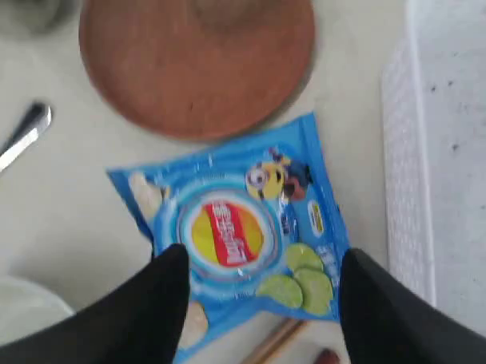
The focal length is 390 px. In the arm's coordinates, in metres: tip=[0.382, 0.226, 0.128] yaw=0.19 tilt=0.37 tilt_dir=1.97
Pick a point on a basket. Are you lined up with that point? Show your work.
Basket: pixel (464, 120)
Where the gripper would land: (270, 226)
Offset right in the image: about 0.122 m
Offset up in the image: about 0.072 m
Image right, in the arm's axes = (cos(yaw), sin(yaw)) = (cos(0.19), sin(0.19)) = (0.982, 0.189)
Image up, in the arm's axes = (-sin(yaw), cos(yaw)) = (-0.189, 0.982)
Move = offset right * image right + offset up * image up = 0.122 * (0.982, 0.189) + 0.072 * (-0.189, 0.982) = (0.106, 0.094) m
Target = tip + move = (0.382, 0.226) + (0.106, 0.094) = (0.488, 0.320) m
Length of the move = sqrt(0.106^2 + 0.094^2) = 0.142 m
Lined up (within 0.02 m)? 0.142 >= 0.02, so no
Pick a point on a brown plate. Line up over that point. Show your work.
Brown plate: pixel (196, 63)
Where the gripper would land: (270, 226)
Offset right in the image: about -0.052 m
Offset up in the image: about 0.109 m
Image right, in the arm's axes = (cos(yaw), sin(yaw)) = (cos(0.19), sin(0.19)) = (0.982, 0.189)
Image up, in the arm's axes = (-sin(yaw), cos(yaw)) = (-0.189, 0.982)
Move = offset right * image right + offset up * image up = -0.052 * (0.982, 0.189) + 0.109 * (-0.189, 0.982) = (-0.072, 0.097) m
Target = tip + move = (0.382, 0.226) + (-0.072, 0.097) = (0.310, 0.323) m
Length of the move = sqrt((-0.072)^2 + 0.097^2) = 0.121 m
Lined up to begin with (within 0.02 m)? 0.121 >= 0.02, so no
